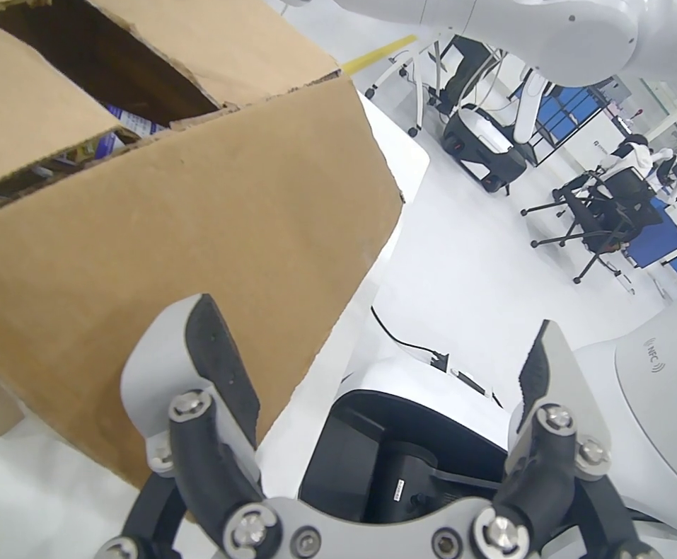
- What depth would a depth sensor at the camera report for the spot at pixel (388, 398)?
- ~682mm
- distance from camera to the box at (148, 215)?
- ~132mm
- Estimate the camera's range to the spot at pixel (533, 430).
- ~75mm
- Which is more close to camera, the spot at pixel (429, 89) or the spot at pixel (243, 509)?
- the spot at pixel (243, 509)
- How distant is the spot at pixel (243, 509) from the spot at pixel (533, 430)?
- ~67mm
- Give me the range from the camera to the spot at pixel (598, 311).
- ~2580mm
